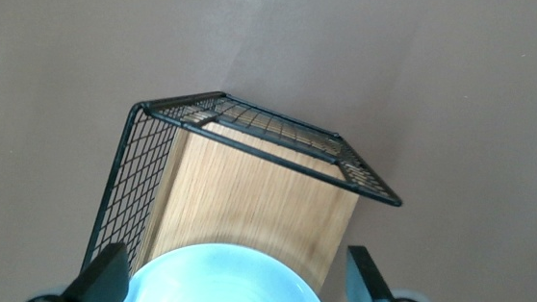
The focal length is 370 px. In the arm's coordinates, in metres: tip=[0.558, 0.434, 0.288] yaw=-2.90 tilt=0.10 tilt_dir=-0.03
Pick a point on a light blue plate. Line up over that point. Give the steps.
Light blue plate: at (221, 298)
Where the gripper would land: (266, 180)
Error right in the picture ≈ -0.037 m
Error up in the picture ≈ -0.099 m
Picture right, in the arm's axes = (cos(yaw), sin(yaw)) = (cos(-2.90), sin(-2.90)) = (-0.971, -0.239)
Picture up, in the arm's axes = (-sin(yaw), cos(yaw)) = (0.239, -0.971)
Move = error right * picture right + error up * picture up = -0.037 * (-0.971, -0.239) + (-0.099) * (0.239, -0.971) = (0.012, 0.105) m
New position = tip + move = (0.558, 0.434) + (0.012, 0.105) = (0.570, 0.539) m
Length of the move = sqrt(0.012^2 + 0.105^2) = 0.106 m
Lined up to begin with (within 0.02 m)? 0.106 >= 0.02, so no
